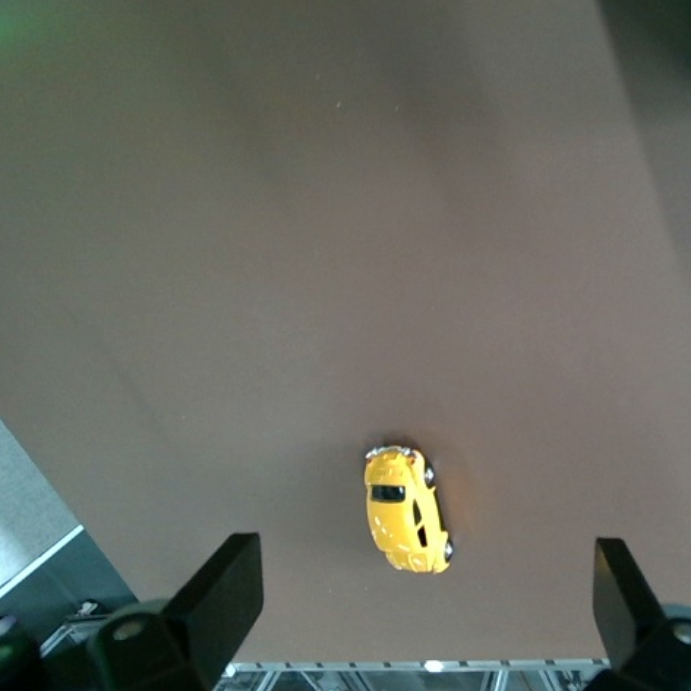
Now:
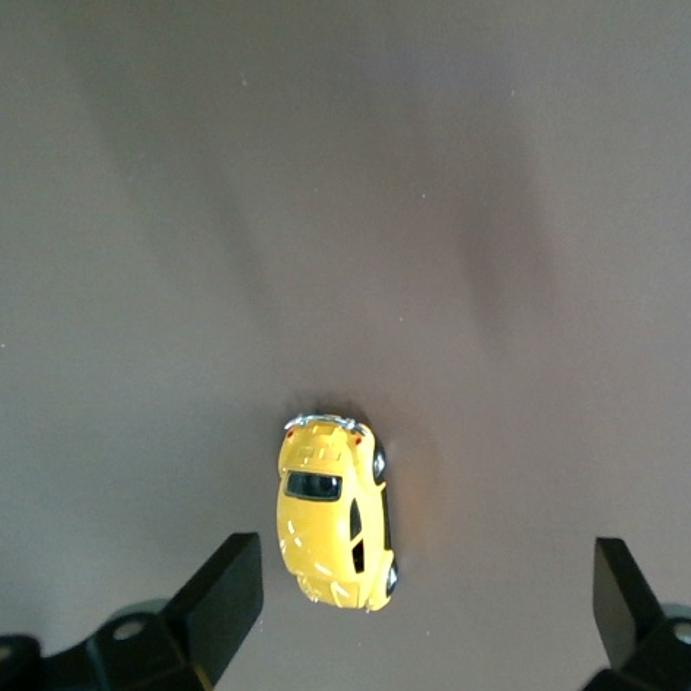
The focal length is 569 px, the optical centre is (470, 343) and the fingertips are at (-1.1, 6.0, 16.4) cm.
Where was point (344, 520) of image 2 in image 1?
[409, 514]
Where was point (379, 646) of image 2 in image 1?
[446, 598]
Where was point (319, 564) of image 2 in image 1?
[399, 543]
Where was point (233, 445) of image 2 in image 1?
[334, 470]
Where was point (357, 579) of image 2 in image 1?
[424, 551]
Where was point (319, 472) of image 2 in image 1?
[390, 484]
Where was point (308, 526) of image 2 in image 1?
[388, 519]
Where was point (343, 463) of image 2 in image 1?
[405, 477]
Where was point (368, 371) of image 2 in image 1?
[414, 416]
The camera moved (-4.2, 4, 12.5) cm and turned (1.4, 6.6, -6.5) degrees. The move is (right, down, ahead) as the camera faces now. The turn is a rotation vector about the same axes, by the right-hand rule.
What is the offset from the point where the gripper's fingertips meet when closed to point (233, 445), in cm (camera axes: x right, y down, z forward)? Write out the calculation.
In image 1: (334, 470)
Lens distortion: small
Without the rotation = (334, 470) rotated by (-1.4, -6.6, 6.5) degrees = (246, 469)
Shift in y = 469 - 445 = 24 px
Pixels from centre = 469 - 343 = 126 px
Depth = (focal length * move down - pixels from centre * move ahead) / shift = (569 * 4 - 126 * 12.5) / 24 = (2276 - 1575) / 24 = 701 / 24 = 29.2 cm
Right of the camera ≈ -12.3 cm
Down from the camera ≈ 5.3 cm
Offset = (right, down, depth) - fingertips = (-12.3, 5.3, 29.2) - (-1.1, 6.0, 16.4) = (-11.2, -0.7, 12.8) cm
Between the fingers? no
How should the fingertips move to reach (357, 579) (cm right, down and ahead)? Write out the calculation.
In image 1: (424, 551)
Lens distortion: small
Without the rotation = (424, 551) rotated by (-1.4, -6.6, 6.5) degrees = (332, 560)
Shift in x = 332 - 357 = -25 px
Pixels from centre = 332 - 470 = -138 px
Depth = (focal length * move right - pixels from centre * move ahead) / shift = (569 * (-4.2) - (-138) * 12.5) / (-25) = (-2389.8 - (-1725)) / (-25) = -664.8 / (-25) = 26.6 cm
Right of the camera = (x - centre x) * depth / focal length = (357 - 470) * 26.6 / 569 = -5.3 cm
Down from the camera = (y - centre y) * depth / focal length = (579 - 343) * 26.6 / 569 = 11.0 cm
Offset = (right, down, depth) - fingertips = (-5.3, 11.0, 26.6) - (-1.1, 6.0, 16.4) = (-4.2, 5.0, 10.2) cm
Between the fingers? no
